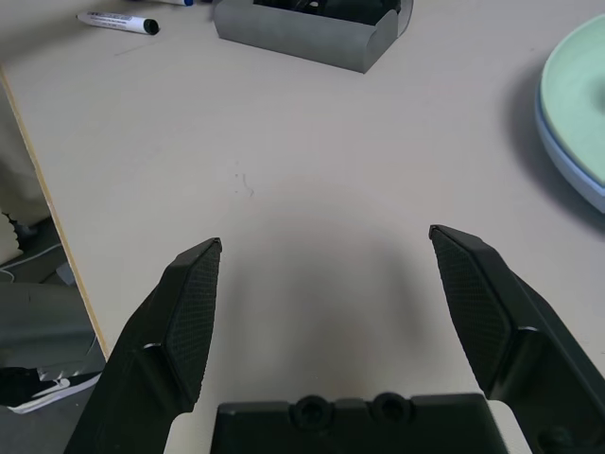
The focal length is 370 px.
Tell me the distance from the viewpoint to the spot at (x=36, y=335). 365 mm
Looking from the camera, how much further away is the spot at (x=113, y=160) than the spot at (x=436, y=407)? 210 mm
If I'm looking through this camera, how far away is the spot at (x=512, y=193)? 213 mm
Find which of the spot at (x=326, y=209) and the spot at (x=555, y=389) lies farther from the camera. the spot at (x=326, y=209)
